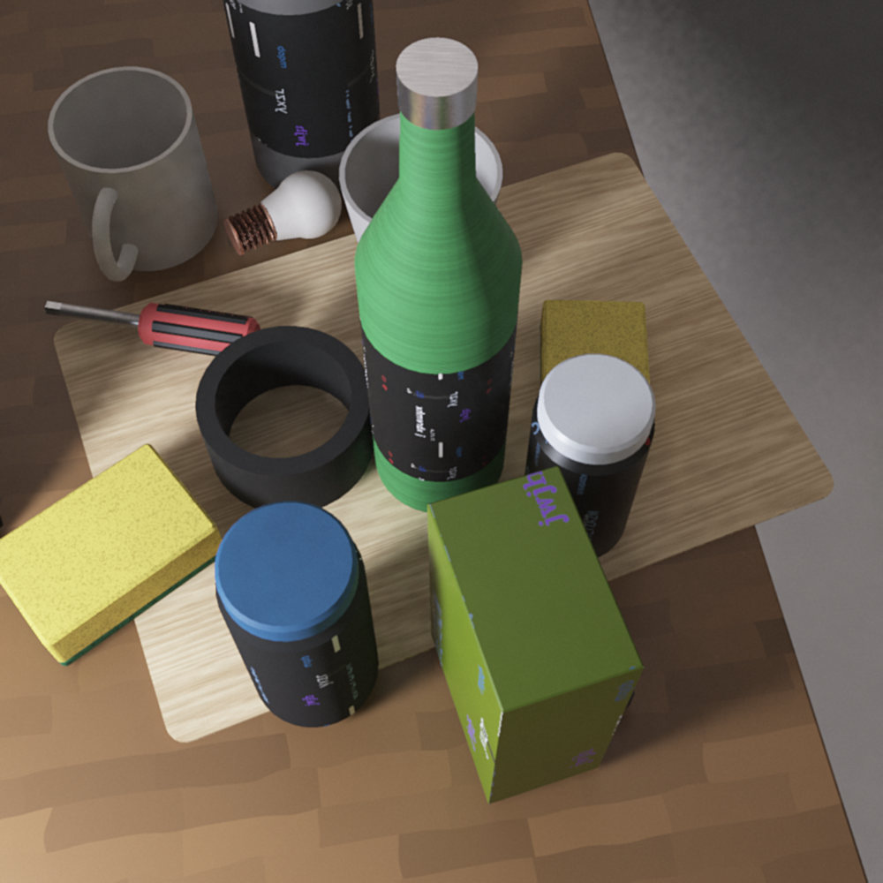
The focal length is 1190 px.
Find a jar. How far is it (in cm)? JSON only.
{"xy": [594, 438], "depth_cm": 55.7}
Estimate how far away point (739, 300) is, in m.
1.55
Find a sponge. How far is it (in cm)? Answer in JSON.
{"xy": [106, 554], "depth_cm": 63.2}
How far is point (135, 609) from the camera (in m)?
0.64
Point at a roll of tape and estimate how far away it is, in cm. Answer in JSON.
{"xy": [271, 370], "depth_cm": 70.6}
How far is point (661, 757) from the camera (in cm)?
61.7
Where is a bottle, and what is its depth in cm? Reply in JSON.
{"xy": [438, 293], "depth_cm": 50.9}
